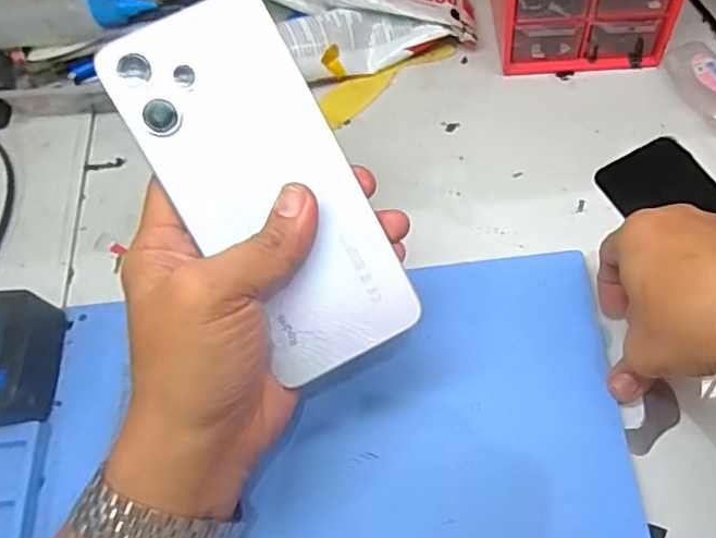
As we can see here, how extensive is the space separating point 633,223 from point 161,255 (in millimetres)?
219

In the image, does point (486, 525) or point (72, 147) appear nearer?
point (486, 525)

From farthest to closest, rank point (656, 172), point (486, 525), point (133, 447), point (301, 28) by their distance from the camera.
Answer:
point (301, 28), point (656, 172), point (486, 525), point (133, 447)

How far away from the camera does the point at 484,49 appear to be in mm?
471

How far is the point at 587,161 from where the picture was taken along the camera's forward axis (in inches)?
16.17

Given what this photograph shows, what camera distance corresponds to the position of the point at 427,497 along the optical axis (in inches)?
12.82

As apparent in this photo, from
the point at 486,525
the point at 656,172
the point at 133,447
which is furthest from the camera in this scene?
the point at 656,172

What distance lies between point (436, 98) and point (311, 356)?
24.3cm

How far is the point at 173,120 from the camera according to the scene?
29.5 cm

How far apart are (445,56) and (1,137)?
12.31 inches

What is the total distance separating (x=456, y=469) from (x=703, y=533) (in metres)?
0.137

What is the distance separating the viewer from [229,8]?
0.947 feet

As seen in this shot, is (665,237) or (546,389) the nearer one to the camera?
(665,237)

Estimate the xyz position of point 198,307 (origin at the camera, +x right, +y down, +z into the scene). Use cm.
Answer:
(-5.7, 1.5, 25.3)

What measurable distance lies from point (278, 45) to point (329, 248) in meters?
0.092

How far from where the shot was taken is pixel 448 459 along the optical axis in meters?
0.332

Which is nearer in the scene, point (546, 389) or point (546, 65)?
point (546, 389)

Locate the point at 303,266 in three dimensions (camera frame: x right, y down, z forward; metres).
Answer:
(-0.022, -0.001, 0.294)

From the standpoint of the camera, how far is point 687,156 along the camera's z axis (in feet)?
1.314

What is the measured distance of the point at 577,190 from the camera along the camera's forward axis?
402 mm

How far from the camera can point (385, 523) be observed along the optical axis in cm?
32.4

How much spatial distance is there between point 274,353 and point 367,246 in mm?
65

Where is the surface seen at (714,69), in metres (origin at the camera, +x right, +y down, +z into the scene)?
(0.258, -0.146, 0.405)
